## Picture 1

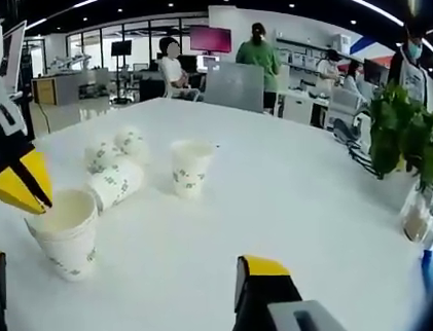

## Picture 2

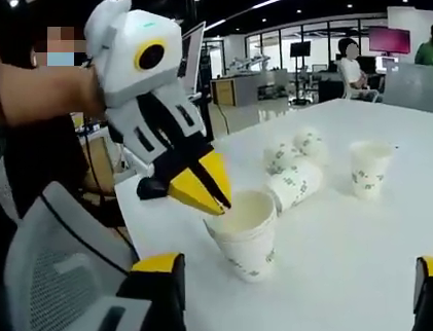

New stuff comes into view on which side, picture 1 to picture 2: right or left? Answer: Left.
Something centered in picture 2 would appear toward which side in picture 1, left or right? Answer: Left.
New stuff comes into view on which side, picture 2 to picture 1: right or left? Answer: Right.
